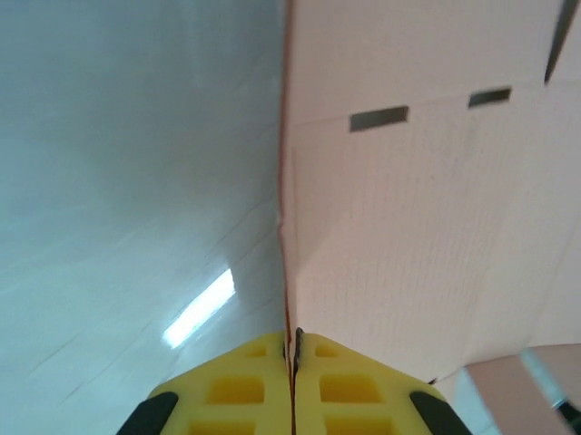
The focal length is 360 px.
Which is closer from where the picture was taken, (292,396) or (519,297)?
(292,396)

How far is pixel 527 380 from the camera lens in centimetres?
19.4

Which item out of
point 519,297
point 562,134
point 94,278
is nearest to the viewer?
point 94,278

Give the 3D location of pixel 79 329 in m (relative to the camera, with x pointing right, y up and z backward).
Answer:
(-0.072, -0.038, -0.122)

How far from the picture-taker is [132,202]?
0.11 meters

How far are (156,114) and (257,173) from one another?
0.114ft

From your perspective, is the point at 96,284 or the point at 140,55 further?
the point at 96,284

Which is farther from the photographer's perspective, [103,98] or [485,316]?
[485,316]

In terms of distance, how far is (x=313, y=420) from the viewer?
0.05 metres

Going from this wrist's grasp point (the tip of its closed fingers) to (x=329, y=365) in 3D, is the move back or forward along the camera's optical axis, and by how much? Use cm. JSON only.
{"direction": "back", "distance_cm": 2.2}

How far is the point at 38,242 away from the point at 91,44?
2.33 inches

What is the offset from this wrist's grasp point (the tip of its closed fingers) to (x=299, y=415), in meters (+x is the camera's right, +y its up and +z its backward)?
(0.001, 0.004, 0.037)

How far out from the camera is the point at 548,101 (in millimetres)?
129

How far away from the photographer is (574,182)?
0.491 feet

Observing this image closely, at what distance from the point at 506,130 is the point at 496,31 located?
3.6 centimetres

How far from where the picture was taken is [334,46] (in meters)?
0.10

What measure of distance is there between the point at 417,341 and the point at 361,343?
0.03 m

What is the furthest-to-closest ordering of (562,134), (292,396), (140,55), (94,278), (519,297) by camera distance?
(519,297) → (562,134) → (94,278) → (140,55) → (292,396)

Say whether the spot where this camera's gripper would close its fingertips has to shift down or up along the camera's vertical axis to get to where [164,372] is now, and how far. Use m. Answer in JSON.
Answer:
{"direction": "down", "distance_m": 0.027}

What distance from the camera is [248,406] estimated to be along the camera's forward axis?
5.8 centimetres

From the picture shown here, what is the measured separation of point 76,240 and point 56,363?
0.167ft

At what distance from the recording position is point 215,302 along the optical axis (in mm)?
134

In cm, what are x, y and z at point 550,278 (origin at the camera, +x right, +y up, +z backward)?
(13.2, -3.0, -17.7)

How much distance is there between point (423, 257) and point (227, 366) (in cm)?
10.5

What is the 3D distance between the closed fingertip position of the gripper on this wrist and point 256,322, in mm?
53

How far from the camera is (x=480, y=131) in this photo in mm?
128

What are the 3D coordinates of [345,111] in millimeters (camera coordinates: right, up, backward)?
(19, 34, -113)
